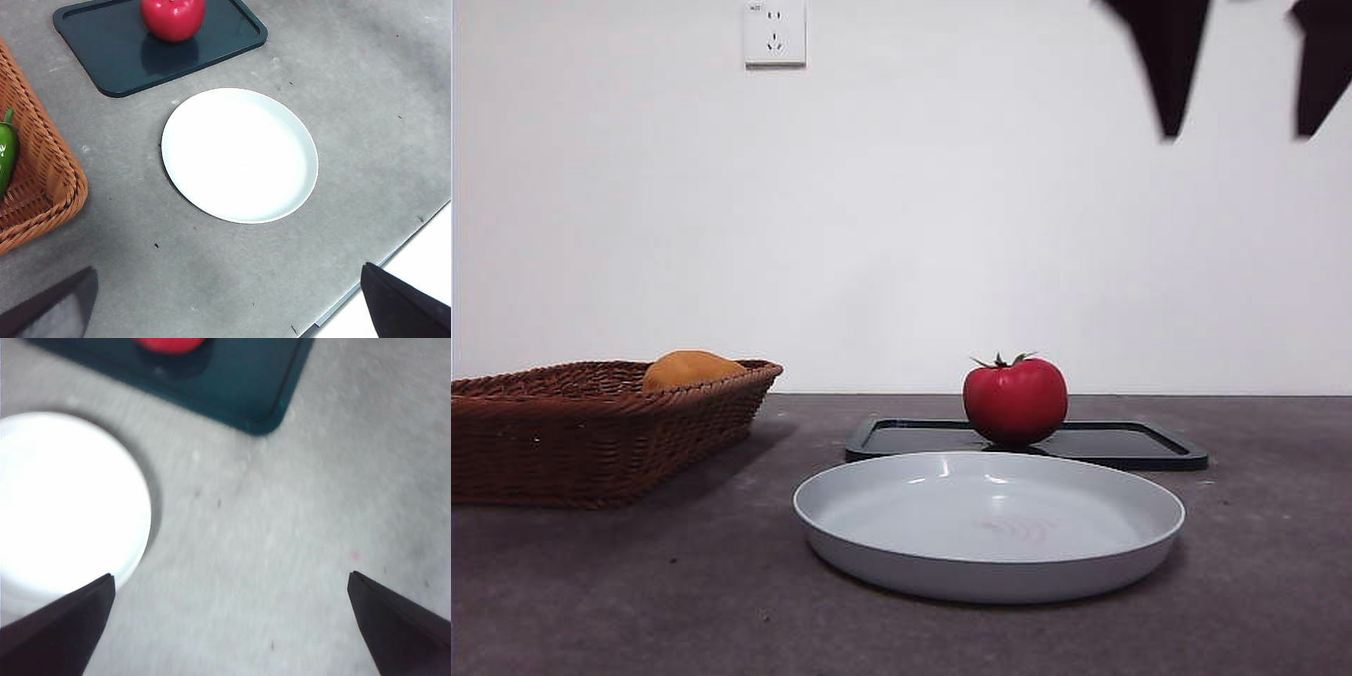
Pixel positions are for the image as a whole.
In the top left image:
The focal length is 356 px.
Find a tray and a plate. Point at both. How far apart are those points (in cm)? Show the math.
Tray: at (115, 55), depth ≈ 46.2 cm
Plate: at (240, 154), depth ≈ 43.0 cm
Difference across the image ≈ 20.6 cm
Depth difference = 46.2 − 43.0 = 3.2 cm
Straight-line distance = √(difference across the image² + depth difference²) = √(20.6² + 3.2²) = 20.8 cm
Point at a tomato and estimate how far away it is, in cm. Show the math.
Position in the image: (174, 17)
Opposite edges: (144, 21), (202, 21)
Size in the image = 202 − 144 = 58 px
Actual size ≈ 7.5 cm
Depth = focal length × actual size ÷ size in the image = 356 × 7.5 ÷ 58 = 46.0 cm
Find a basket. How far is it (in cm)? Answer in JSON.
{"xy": [48, 168], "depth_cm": 33.3}
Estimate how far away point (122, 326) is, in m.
0.32
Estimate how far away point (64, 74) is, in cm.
43.6
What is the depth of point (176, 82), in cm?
46.7
